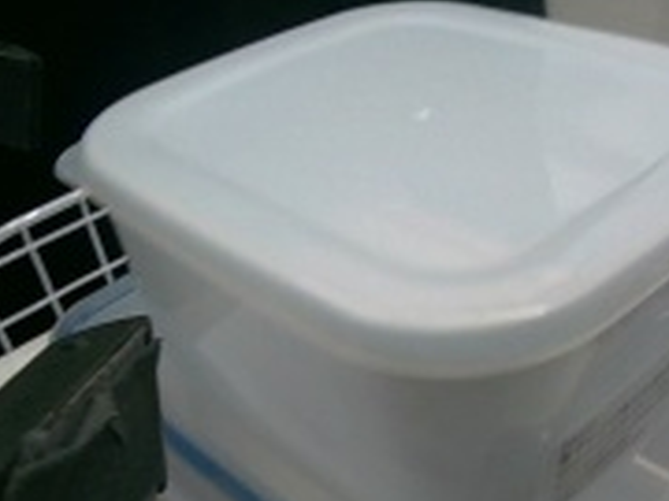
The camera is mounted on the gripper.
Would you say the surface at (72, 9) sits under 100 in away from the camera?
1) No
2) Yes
2) Yes
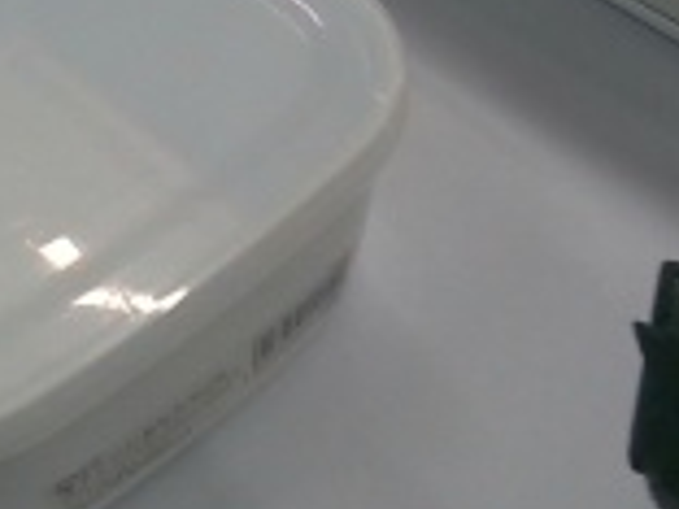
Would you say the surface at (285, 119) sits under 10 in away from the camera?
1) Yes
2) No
1) Yes
